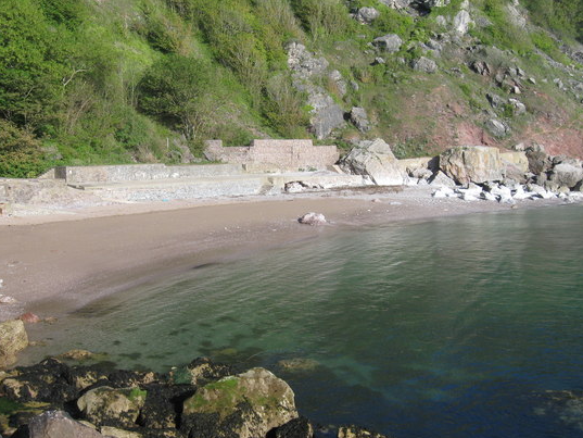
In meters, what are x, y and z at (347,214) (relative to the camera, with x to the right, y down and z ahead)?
(2.24, -0.18, 20.88)

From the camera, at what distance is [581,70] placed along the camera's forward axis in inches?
2053

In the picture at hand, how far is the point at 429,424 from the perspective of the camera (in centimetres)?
585

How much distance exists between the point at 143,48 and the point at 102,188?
57.8 feet

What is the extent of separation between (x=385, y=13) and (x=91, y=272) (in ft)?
141

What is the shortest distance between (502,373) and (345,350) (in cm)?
215

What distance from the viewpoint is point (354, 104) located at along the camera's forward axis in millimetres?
39716

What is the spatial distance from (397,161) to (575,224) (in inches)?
490

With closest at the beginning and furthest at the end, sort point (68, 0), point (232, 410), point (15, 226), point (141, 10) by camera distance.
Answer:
point (232, 410)
point (15, 226)
point (68, 0)
point (141, 10)

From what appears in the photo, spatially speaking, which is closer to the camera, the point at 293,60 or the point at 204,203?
the point at 204,203

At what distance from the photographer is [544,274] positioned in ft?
40.3

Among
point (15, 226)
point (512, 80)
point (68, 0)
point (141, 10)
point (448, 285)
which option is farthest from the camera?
point (512, 80)

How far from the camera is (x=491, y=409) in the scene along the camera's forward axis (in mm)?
6177

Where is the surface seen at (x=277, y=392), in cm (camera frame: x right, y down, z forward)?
(-15, 187, 569)

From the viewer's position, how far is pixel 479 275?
12276mm

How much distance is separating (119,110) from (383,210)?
1457 cm

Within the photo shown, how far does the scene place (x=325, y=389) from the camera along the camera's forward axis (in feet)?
21.7

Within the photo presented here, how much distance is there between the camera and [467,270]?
12835mm

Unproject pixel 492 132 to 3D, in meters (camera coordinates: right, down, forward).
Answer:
(15.41, -6.68, 40.25)

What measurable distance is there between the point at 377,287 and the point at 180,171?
15.7 meters

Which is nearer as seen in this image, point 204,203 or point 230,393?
point 230,393

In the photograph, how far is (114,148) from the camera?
25.5 meters

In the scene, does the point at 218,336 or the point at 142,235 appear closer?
the point at 218,336
